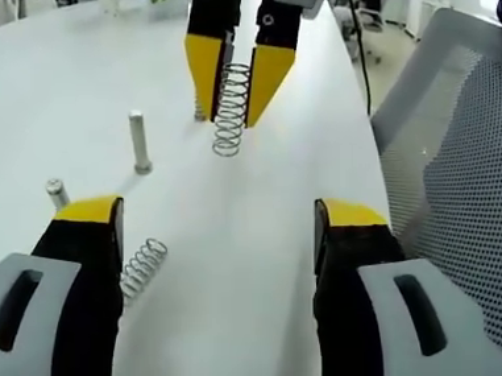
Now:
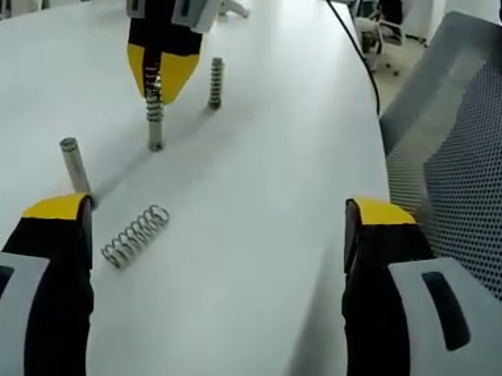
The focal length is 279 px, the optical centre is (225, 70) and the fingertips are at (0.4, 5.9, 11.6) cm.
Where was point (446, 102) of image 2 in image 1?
[440, 103]
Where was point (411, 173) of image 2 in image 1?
[408, 180]
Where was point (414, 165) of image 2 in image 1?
[410, 172]
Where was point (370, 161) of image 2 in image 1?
[366, 170]
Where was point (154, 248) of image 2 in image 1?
[153, 285]
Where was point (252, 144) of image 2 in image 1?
[244, 159]
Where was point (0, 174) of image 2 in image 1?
out of view
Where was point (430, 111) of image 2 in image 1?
[423, 112]
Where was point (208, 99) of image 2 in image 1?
[194, 112]
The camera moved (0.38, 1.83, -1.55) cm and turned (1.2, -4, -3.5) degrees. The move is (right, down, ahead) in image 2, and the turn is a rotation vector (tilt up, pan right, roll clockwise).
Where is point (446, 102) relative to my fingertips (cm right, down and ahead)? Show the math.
Same point in image 1: (440, 103)
Lens distortion: too large to triangulate
Depth by eye ~ 22.0 cm
Right of the camera ~ 22.8 cm
Down from the camera ~ 3.3 cm
From the fingertips = (right, down, depth) - fingertips = (22.8, 3.3, 22.0) - (0.4, 5.9, 11.6) = (22.4, -2.6, 10.4) cm
Would closing now pinch that exact spot? no
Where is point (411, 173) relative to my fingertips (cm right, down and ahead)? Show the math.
Same point in image 1: (408, 180)
Lens distortion: too large to triangulate
Depth by eye ~ 21.2 cm
Right of the camera ~ 18.1 cm
Down from the camera ~ 10.0 cm
From the fingertips = (right, down, depth) - fingertips = (18.1, 10.0, 21.2) - (0.4, 5.9, 11.6) = (17.7, 4.1, 9.6) cm
Would closing now pinch that exact spot? no
